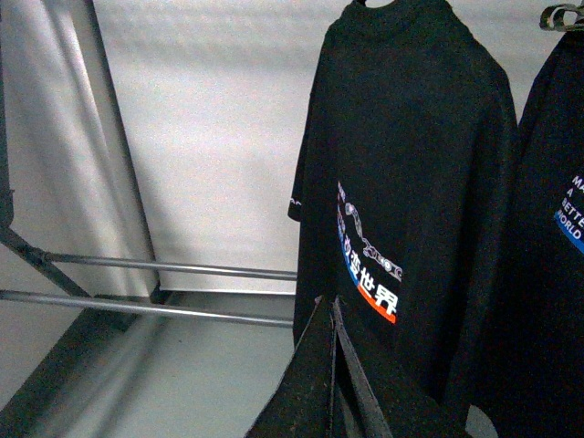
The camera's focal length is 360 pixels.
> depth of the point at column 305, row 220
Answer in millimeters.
620 millimeters.
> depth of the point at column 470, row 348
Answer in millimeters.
259 millimeters.
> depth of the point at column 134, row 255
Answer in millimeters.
1289 millimeters.
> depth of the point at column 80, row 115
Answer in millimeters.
1051 millimeters.
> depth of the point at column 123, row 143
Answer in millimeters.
1155 millimeters.
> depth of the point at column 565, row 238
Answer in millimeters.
478 millimeters.
